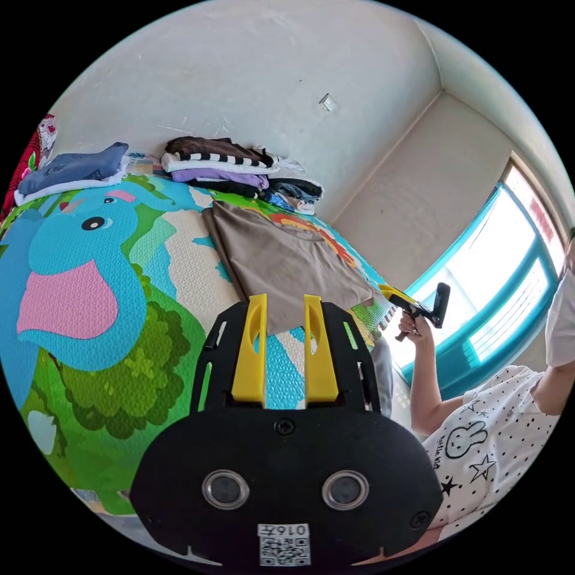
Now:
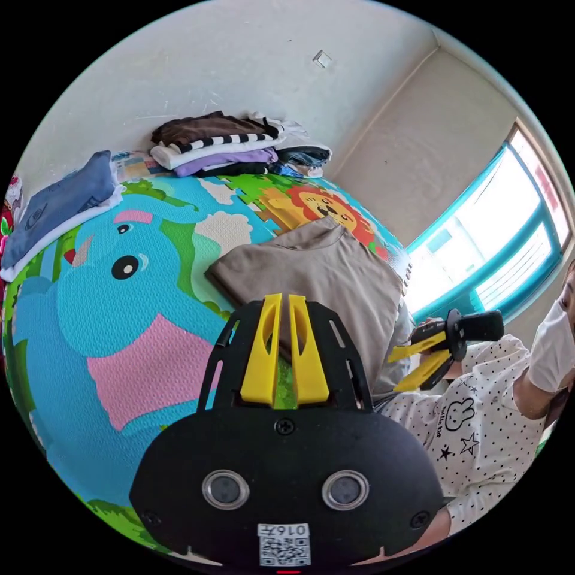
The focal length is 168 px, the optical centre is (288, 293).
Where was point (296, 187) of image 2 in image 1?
[281, 214]
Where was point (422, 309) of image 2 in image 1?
[412, 363]
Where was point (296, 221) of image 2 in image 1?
hidden
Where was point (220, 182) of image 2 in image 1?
[207, 193]
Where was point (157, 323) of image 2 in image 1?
[88, 265]
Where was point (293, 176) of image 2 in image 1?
[283, 208]
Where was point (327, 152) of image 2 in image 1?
[319, 189]
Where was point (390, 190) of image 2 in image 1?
[384, 239]
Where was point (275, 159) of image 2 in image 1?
[265, 186]
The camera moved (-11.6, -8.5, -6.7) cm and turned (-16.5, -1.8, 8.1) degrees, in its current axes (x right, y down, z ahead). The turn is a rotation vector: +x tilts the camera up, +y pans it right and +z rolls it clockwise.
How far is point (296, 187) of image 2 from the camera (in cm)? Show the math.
Match in image 1: (281, 214)
Lens distortion: too large to triangulate
Depth by eye ≈ 71.2 cm
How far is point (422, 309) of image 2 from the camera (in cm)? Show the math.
Match in image 1: (412, 363)
Lens distortion: too large to triangulate
Depth by eye ≈ 208.1 cm
